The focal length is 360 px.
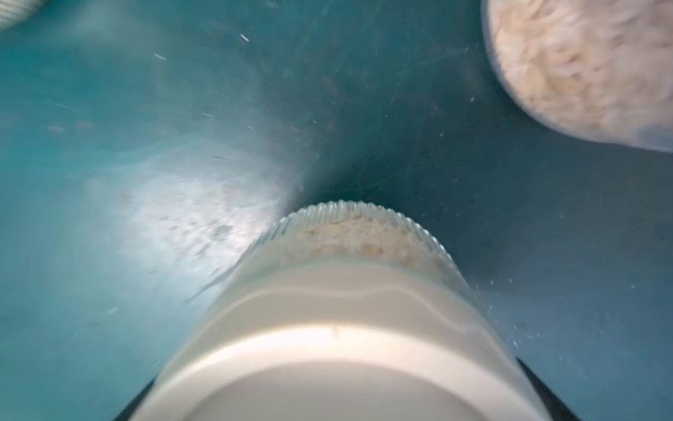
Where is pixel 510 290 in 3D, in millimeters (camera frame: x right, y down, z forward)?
(69, 28, 146)

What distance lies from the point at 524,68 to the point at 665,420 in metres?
0.148

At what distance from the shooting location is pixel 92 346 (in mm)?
163

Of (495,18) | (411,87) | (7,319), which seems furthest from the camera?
(7,319)

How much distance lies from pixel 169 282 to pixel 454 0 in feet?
0.502

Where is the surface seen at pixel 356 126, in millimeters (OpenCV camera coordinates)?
(7, -30, 134)

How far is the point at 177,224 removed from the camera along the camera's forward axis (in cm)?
14.8

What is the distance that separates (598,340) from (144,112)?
0.652ft

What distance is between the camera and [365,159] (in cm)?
13.7

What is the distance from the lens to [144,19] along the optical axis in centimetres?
13.1

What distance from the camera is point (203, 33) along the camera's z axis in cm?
13.1

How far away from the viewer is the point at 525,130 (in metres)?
0.132

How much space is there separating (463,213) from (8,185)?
18.9 centimetres

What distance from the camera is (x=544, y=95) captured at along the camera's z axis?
4.03 inches

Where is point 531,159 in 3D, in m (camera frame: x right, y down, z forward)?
(0.073, -0.018, 0.134)

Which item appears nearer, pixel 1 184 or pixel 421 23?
pixel 421 23

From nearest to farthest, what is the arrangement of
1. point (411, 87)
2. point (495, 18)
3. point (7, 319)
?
point (495, 18) < point (411, 87) < point (7, 319)

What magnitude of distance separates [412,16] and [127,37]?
0.109m

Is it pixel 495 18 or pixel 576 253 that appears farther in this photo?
pixel 576 253

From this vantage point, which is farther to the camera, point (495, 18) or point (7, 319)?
point (7, 319)

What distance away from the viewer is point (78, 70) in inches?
5.38

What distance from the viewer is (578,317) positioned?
14.6 cm

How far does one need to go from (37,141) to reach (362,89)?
0.135 metres
